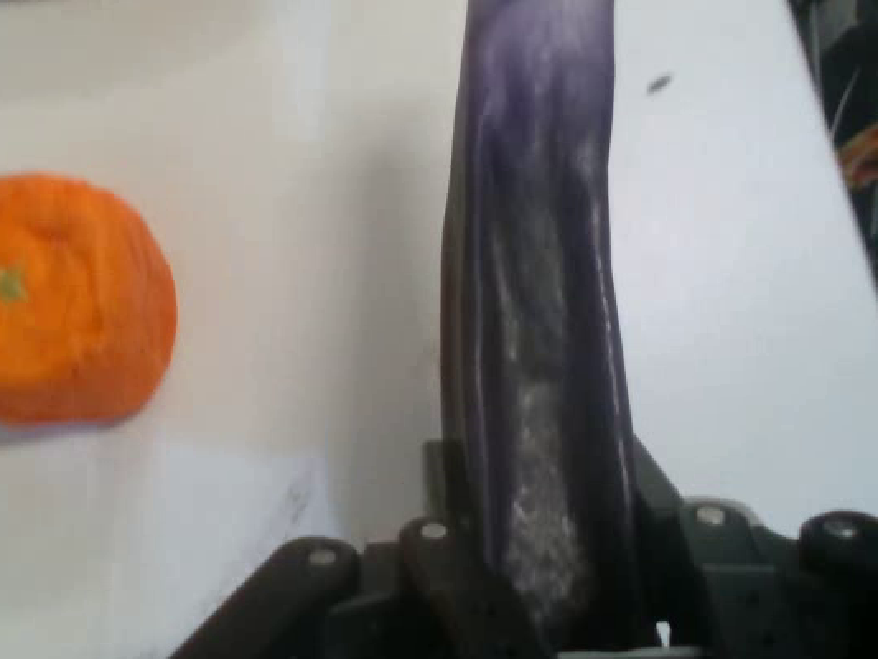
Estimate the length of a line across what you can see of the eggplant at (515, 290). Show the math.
Physical span ≈ 2.9 cm
Edge pixels: (443, 294), (611, 286)
Span in pixels = √((611 - 443)² + (294 - 286)²) = 168 px
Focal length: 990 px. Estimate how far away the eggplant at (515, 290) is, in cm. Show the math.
Depth = focal length · physical span / span in pixels = 990 · 2.9 / 168 = 17.1 cm
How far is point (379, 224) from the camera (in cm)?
28.7
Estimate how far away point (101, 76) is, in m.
0.29
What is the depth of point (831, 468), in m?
0.28
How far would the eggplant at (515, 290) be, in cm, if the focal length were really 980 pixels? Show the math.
Depth = focal length · physical span / span in pixels = 980 · 2.9 / 168 = 16.9 cm
